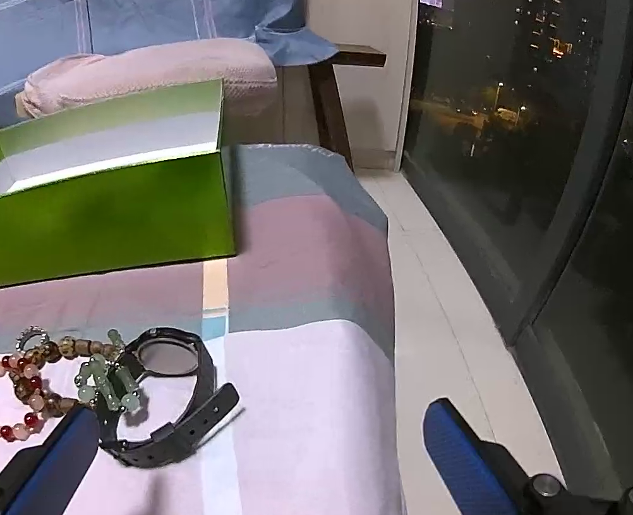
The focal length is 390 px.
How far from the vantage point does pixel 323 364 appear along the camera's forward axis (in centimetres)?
18.3

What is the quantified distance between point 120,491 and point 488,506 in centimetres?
14.0

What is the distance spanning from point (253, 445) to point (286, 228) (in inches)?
6.05

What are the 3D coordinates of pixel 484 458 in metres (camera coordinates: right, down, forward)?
(0.042, 0.046, 0.077)

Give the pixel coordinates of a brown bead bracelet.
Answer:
(48, 370)

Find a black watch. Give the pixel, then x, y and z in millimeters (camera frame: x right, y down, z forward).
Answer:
(174,390), at (-67, 63, 168)

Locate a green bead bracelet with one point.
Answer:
(107, 383)

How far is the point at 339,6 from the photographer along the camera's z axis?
950mm

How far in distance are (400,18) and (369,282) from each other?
1.071 m

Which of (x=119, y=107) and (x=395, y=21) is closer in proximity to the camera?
(x=119, y=107)

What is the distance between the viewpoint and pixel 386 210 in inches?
44.46

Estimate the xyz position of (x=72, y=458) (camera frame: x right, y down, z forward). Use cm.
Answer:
(-6.2, 5.1, 7.6)

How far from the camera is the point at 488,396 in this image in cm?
65.8

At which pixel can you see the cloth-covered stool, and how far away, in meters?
[270, 503], 0.129 meters

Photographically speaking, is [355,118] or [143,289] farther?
[355,118]

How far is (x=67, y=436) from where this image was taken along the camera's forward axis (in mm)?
77

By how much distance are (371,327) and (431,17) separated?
3.761 ft

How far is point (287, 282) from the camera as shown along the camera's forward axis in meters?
0.228

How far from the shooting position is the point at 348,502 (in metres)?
0.132

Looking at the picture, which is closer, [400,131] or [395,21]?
[395,21]

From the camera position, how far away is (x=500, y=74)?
755 mm

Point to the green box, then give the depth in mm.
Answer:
(67, 237), 210 mm
